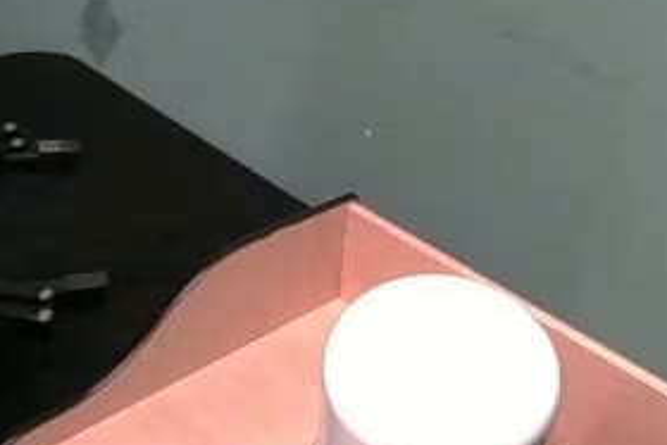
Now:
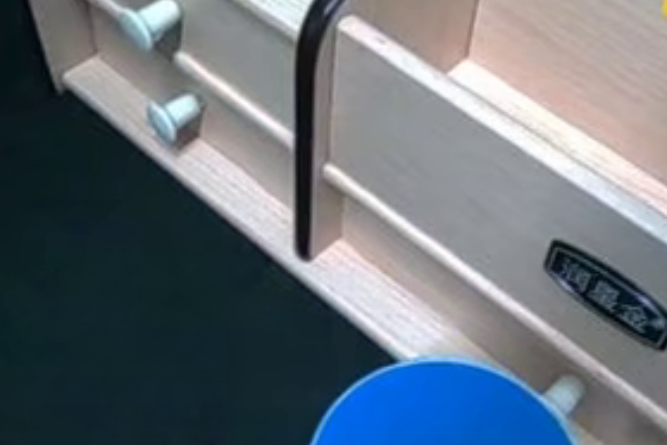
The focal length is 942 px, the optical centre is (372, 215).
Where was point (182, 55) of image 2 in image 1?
out of view
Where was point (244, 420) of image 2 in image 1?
out of view
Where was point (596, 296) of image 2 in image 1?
out of view
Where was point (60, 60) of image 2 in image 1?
out of view
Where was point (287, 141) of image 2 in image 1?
out of view
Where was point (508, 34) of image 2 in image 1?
out of view
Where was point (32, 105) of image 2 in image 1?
out of view
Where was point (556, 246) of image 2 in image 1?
out of view
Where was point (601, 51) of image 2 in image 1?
out of view
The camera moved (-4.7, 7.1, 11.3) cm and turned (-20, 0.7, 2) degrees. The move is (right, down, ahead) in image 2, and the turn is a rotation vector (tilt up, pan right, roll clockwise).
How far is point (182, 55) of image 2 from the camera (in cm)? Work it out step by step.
Same point in image 1: out of view, so can't triangulate
Depth by eye: about 25.8 cm
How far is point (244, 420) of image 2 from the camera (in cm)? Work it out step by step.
Same point in image 1: out of view, so can't triangulate
Depth by eye: about 23.8 cm
